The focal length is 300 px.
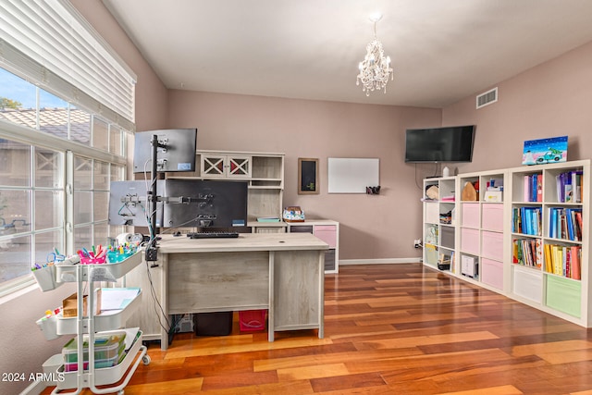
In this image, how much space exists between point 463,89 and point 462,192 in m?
1.55

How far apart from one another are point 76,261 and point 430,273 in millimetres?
4457

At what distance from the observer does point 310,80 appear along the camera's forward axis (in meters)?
4.12

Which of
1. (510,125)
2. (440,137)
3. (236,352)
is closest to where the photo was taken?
(236,352)

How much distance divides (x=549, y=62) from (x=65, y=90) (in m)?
4.79

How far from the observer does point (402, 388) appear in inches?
72.4

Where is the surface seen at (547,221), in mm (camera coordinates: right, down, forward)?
(2634, 252, 3115)

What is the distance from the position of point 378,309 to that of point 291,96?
3400mm

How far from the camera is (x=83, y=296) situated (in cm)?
170

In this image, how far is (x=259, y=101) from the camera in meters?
4.78

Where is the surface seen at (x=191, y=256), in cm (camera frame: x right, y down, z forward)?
(-83, 47, 236)

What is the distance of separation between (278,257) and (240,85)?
2946 mm

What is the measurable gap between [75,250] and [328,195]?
3.57 metres

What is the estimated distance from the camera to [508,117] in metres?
3.99

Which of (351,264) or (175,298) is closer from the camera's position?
(175,298)

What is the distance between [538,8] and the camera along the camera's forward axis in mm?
2506

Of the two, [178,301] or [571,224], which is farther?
[571,224]

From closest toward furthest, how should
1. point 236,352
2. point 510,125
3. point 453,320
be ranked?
1. point 236,352
2. point 453,320
3. point 510,125

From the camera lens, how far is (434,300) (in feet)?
11.1

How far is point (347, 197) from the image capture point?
16.5ft

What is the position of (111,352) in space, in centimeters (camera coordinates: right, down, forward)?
(-108, 91, 173)

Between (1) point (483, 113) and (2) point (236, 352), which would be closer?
(2) point (236, 352)

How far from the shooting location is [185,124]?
4.59 metres
